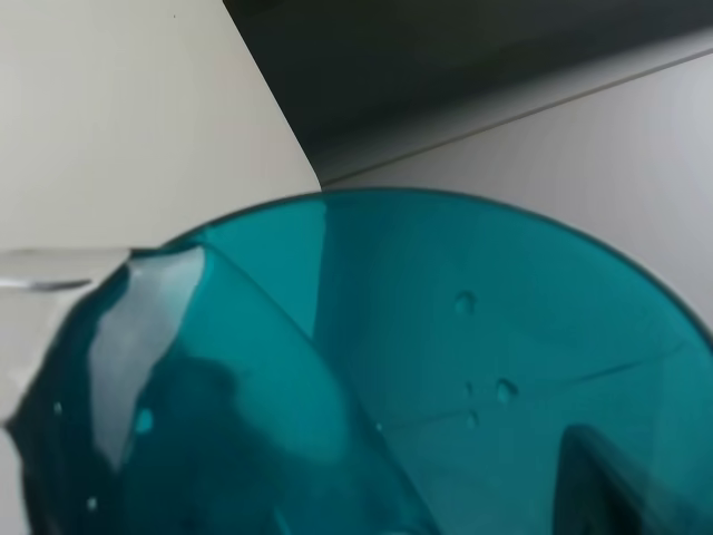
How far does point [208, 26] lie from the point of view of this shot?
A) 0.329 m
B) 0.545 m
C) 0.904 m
B) 0.545 m
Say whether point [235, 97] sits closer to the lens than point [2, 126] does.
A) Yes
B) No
B) No
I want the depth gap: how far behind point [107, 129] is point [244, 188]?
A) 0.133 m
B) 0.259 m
A) 0.133 m
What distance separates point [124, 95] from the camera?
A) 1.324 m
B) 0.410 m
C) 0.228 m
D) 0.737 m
B) 0.410 m
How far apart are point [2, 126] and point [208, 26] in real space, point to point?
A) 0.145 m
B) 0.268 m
B) 0.268 m
